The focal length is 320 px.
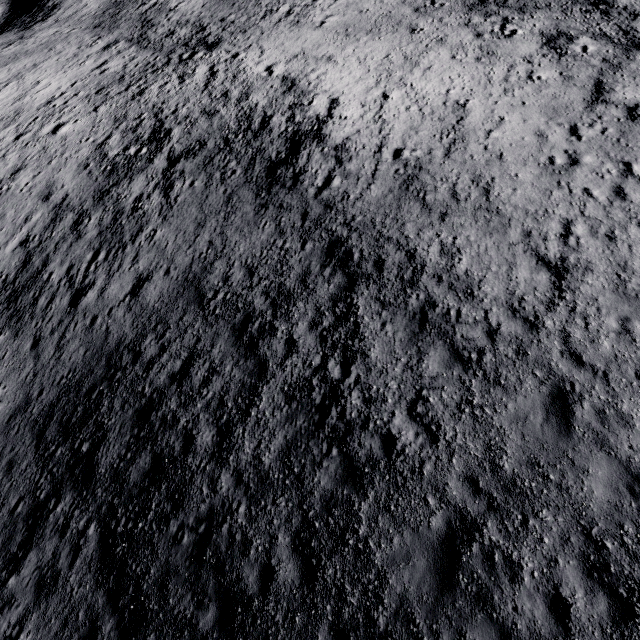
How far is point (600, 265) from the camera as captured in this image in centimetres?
930

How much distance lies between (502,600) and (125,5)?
63.3 metres

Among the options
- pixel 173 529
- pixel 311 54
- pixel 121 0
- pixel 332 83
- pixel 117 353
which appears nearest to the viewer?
pixel 173 529

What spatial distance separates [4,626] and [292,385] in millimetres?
9900

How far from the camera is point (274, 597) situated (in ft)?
23.5

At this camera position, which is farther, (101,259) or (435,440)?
(101,259)

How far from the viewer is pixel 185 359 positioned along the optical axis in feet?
35.9

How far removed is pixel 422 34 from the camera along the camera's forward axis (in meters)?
21.0

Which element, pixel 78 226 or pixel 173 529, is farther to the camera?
pixel 78 226

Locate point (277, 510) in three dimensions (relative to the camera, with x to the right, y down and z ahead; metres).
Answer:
(-1.06, 4.76, 7.99)

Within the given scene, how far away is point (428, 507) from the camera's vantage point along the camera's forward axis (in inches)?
283

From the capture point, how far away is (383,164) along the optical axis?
13.8 meters

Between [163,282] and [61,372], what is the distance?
16.4ft

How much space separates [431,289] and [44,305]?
1608 cm

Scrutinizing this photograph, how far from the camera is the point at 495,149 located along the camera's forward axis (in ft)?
42.9

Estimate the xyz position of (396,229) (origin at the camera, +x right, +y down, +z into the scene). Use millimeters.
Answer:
(2775, -3283, 11609)

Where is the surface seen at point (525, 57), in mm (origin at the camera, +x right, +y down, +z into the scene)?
(10987, -14035, 17109)

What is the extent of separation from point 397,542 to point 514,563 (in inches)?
89.3

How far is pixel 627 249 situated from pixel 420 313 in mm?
6304

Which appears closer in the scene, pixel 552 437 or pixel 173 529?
pixel 552 437

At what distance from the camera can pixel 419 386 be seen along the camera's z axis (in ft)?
28.2

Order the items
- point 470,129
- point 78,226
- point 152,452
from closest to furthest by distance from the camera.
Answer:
point 152,452, point 470,129, point 78,226

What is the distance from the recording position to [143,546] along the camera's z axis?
850cm
